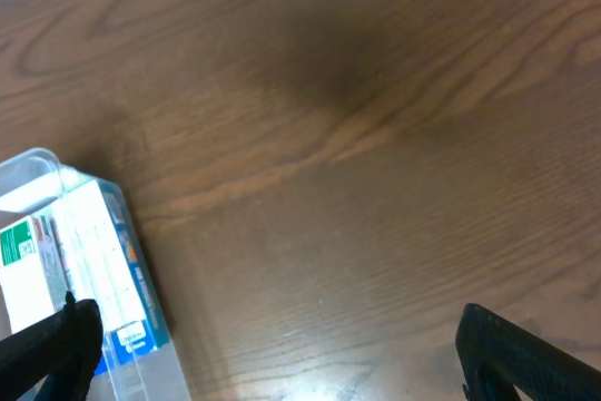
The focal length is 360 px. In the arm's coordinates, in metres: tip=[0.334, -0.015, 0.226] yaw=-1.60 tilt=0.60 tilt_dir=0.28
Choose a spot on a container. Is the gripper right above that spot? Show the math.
Container: pixel (28, 182)
Going straight down, the gripper lands at: (332, 274)
Offset right in the picture ≈ -0.246 m
Offset up in the picture ≈ 0.076 m
Picture right, in the arm's axes = (cos(yaw), sin(yaw)) = (cos(-1.60), sin(-1.60)) = (-0.029, -1.000)
Picture up, in the arm's axes = (-sin(yaw), cos(yaw)) = (1.000, -0.029)
Move = offset right × picture right + offset up × picture up = -0.246 × (-0.029, -1.000) + 0.076 × (1.000, -0.029) = (0.083, 0.244) m
Target = tip + move = (0.334, -0.015) + (0.083, 0.244) = (0.417, 0.229) m
Distance to move = √(0.083² + 0.244²) = 0.258 m
Lined up (within 0.02 m)? 0.258 ≥ 0.02, so no
